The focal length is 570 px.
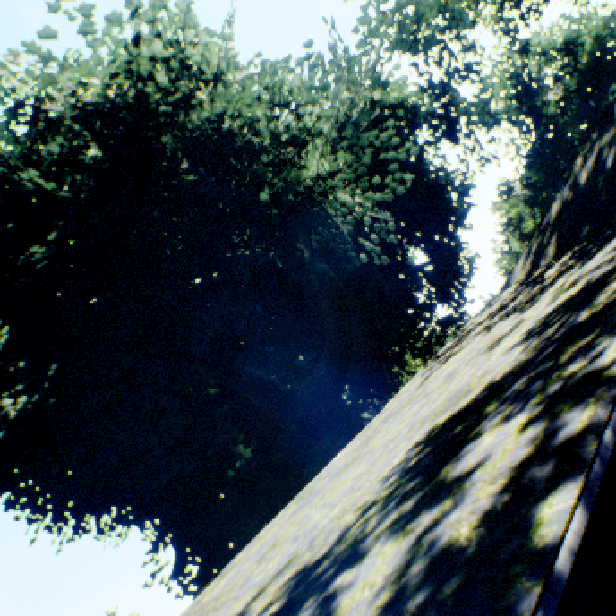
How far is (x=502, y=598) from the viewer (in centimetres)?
219

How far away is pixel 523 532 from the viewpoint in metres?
2.54

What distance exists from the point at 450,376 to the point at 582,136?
250ft

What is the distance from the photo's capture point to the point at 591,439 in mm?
2874

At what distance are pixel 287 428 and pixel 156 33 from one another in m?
14.9

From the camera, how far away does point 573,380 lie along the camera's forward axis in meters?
3.97

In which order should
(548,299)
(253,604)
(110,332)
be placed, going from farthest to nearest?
(110,332)
(548,299)
(253,604)

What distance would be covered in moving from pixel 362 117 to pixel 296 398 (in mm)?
10769

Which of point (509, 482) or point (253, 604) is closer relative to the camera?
point (509, 482)

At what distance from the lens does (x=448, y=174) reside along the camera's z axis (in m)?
23.6

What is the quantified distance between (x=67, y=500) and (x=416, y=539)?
22.0 meters

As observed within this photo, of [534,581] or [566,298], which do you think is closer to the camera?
[534,581]

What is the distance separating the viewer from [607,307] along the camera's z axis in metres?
5.14

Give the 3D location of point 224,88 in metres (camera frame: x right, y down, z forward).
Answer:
(-2.32, -6.27, 16.74)

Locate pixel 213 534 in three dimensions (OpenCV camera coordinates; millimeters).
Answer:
(-3783, 9326, 23532)

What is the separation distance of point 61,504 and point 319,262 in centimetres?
1335

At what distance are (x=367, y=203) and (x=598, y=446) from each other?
14603mm

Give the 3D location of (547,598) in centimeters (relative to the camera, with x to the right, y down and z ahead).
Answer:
(94, 114, 217)

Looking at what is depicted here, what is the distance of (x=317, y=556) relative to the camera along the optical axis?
5.02m

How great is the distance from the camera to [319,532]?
5.83m

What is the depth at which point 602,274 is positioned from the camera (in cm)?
680

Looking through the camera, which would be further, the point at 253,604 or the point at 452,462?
the point at 253,604

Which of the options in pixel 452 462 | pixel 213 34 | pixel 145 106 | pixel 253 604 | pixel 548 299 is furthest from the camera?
pixel 213 34
